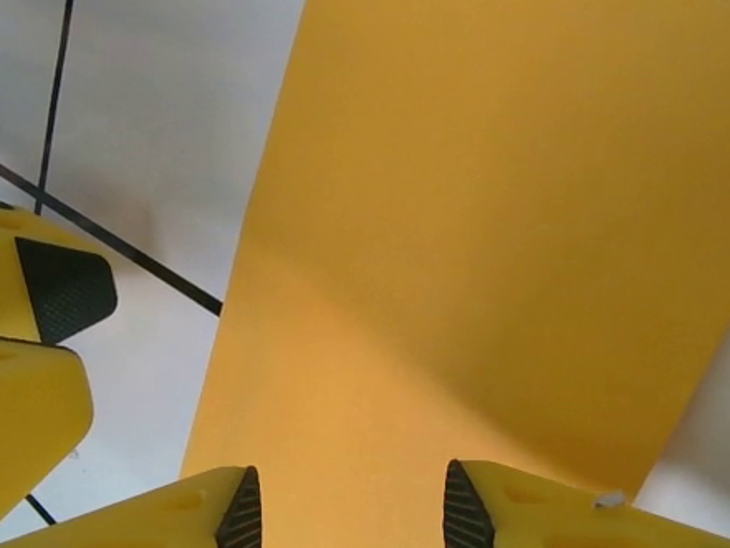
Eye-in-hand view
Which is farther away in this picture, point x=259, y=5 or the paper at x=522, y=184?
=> point x=259, y=5
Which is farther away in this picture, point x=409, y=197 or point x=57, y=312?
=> point x=57, y=312
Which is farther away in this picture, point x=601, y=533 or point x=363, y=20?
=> point x=363, y=20
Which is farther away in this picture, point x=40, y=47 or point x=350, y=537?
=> point x=40, y=47
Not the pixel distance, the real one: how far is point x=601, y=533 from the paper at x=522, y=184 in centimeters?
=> 6.0 centimetres
